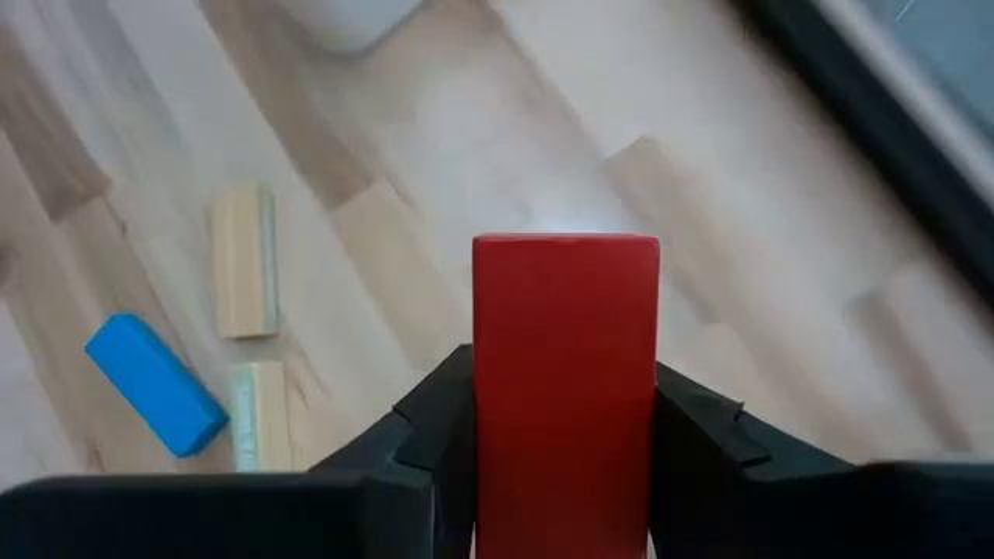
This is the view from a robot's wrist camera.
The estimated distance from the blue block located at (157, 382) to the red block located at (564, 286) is 24.7 cm.
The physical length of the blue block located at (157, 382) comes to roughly 8.1 cm.
